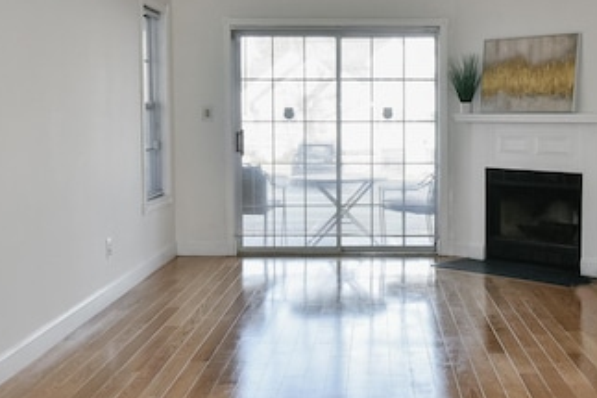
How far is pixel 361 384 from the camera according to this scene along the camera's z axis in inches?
154

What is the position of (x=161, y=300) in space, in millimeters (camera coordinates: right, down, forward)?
(-918, 687, 5800)

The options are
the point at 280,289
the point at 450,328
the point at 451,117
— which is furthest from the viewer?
the point at 451,117

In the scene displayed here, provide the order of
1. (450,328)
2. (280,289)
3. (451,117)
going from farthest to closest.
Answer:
(451,117)
(280,289)
(450,328)

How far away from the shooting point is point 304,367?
4210 mm

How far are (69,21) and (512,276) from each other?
368 cm

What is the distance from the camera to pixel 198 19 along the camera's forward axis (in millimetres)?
7423

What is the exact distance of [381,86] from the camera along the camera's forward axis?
732 centimetres

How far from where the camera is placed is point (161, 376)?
413cm

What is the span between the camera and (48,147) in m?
4.71

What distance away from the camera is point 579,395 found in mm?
3648

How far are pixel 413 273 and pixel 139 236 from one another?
2.14 metres

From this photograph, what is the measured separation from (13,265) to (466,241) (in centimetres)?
409

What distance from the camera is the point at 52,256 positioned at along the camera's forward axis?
4791 millimetres

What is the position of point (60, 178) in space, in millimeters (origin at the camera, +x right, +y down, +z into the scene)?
(-1341, -120, 4869)

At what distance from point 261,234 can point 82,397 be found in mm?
3848

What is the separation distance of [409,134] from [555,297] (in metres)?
2.26

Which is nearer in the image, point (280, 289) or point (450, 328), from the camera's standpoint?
point (450, 328)

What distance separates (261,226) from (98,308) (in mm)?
2380

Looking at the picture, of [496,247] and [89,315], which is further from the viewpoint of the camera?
[496,247]

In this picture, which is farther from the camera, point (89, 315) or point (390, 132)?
point (390, 132)

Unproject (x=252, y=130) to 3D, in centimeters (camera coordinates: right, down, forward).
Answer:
(-41, -62, 748)

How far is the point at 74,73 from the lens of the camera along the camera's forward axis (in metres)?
5.08
